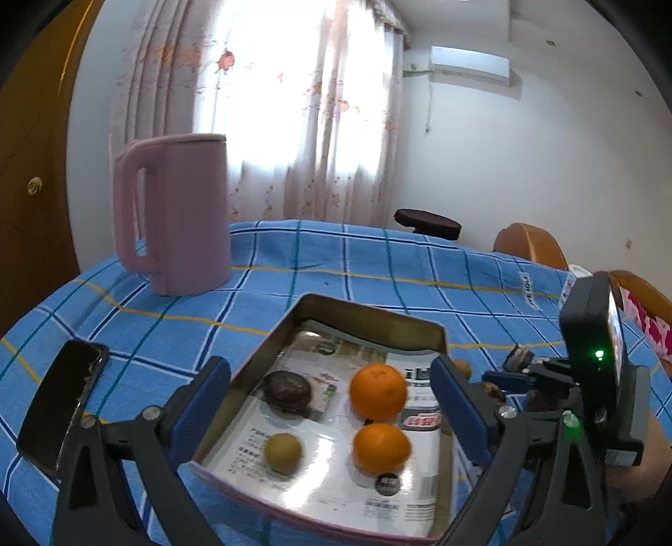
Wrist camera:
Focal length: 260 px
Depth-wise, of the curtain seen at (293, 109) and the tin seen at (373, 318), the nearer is the tin.
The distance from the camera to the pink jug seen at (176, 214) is 26.7cm.
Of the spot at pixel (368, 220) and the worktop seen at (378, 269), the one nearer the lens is the worktop seen at (378, 269).
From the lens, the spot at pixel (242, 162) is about 102.8cm away.
